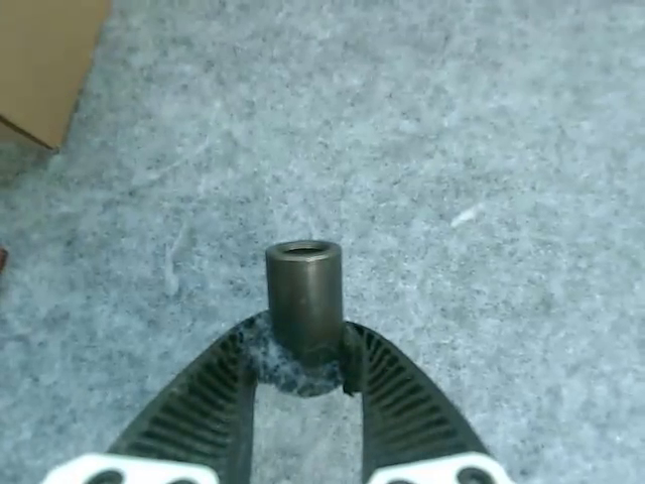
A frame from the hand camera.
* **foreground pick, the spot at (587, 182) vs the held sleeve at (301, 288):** held sleeve at (301, 288)
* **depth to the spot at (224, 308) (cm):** 15.5
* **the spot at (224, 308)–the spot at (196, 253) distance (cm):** 2.2
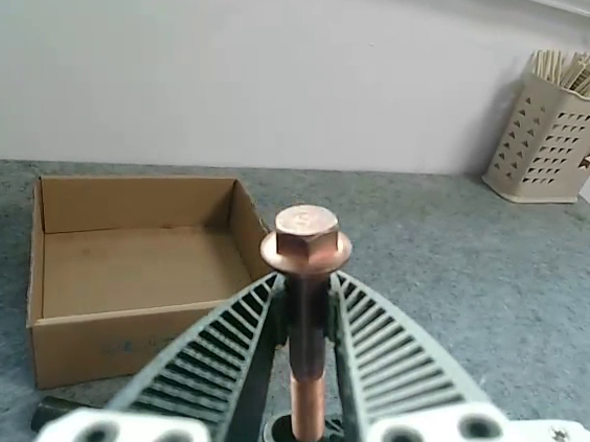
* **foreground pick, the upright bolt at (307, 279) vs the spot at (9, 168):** upright bolt at (307, 279)
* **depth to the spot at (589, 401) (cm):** 35.6
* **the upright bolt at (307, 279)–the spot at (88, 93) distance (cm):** 39.6
